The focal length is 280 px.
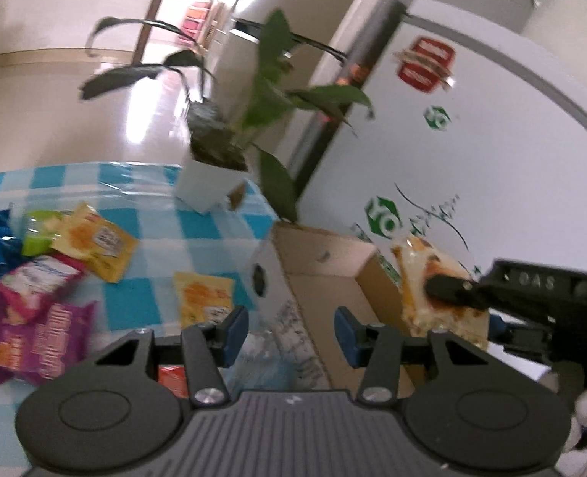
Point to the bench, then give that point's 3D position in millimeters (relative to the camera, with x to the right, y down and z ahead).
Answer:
(205, 225), at (-120, -18, 376)

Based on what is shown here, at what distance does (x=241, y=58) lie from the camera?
2.123ft

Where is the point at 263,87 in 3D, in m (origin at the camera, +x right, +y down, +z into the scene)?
(-0.024, -0.119, 0.203)

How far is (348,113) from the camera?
1.529ft

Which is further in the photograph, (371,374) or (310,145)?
(310,145)

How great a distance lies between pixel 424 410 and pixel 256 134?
348mm

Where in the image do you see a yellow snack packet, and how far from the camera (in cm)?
(205, 298), 27.4 cm

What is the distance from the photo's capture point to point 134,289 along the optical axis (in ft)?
0.83

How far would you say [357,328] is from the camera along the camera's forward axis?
0.11 metres

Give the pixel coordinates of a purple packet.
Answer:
(45, 344)

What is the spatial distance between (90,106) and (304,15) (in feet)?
4.01

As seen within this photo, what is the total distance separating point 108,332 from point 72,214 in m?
0.14

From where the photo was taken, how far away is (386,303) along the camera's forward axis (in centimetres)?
39.9

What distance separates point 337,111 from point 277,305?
204 mm

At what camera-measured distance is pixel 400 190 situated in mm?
389

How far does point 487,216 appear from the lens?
28.9 centimetres

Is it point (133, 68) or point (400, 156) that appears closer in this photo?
point (133, 68)

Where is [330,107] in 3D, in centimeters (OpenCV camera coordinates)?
(3.7, -13.1, 26.2)

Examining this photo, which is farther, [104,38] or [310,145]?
[104,38]

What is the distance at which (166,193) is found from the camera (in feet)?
1.24
